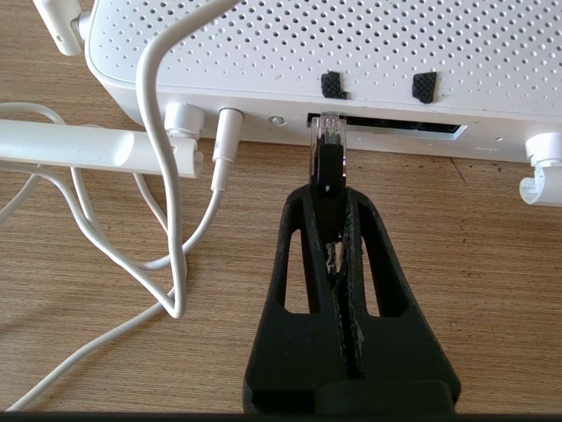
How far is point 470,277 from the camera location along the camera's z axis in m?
0.15

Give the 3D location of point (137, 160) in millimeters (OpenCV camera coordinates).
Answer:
(-54, -19, 145)

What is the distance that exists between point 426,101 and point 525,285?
8.9 cm

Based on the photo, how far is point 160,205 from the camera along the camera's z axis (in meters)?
0.17

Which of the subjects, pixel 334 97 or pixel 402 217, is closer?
pixel 334 97

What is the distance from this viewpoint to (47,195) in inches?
6.82

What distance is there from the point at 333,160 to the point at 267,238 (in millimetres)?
52

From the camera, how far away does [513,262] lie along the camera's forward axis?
156 millimetres

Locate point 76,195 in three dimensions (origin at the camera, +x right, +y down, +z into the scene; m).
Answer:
(-0.081, -0.006, 0.152)

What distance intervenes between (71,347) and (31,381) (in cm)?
1.9

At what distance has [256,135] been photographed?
0.549ft

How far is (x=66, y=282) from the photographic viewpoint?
0.16m

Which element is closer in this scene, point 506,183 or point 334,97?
point 334,97

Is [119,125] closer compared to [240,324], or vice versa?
[240,324]

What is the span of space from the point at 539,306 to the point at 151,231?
166mm

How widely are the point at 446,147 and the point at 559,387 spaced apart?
10.5cm

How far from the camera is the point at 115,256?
0.14 m

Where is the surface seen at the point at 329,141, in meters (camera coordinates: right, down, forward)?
(0.017, -0.024, 0.130)

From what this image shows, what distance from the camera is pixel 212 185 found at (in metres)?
0.14

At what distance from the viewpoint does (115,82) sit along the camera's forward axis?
144mm

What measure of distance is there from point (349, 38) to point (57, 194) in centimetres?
14.3
